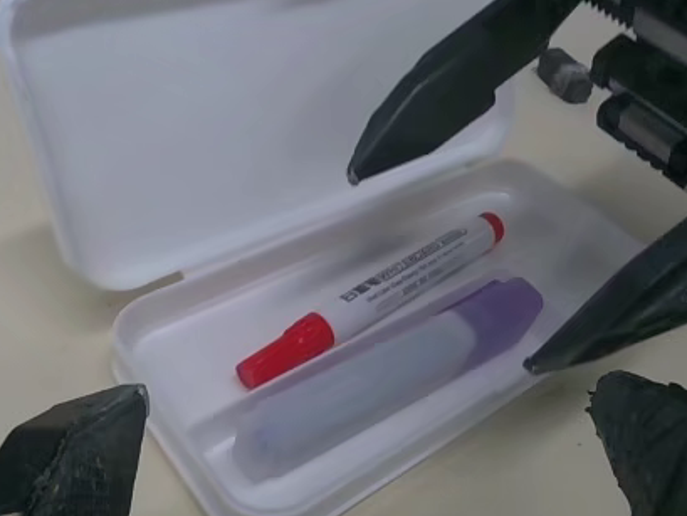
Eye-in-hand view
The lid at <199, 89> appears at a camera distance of 8.0 inches.
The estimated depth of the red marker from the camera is 9.3 inches.
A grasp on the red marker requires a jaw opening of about 0.6 inches.
